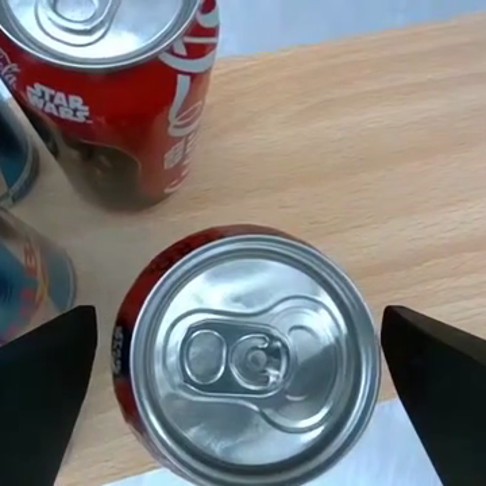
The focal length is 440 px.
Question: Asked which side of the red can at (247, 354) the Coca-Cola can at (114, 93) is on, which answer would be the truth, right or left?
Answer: Left

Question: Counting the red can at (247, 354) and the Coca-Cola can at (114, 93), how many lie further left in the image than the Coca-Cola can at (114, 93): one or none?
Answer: None

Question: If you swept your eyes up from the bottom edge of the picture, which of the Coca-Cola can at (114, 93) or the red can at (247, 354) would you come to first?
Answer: The red can

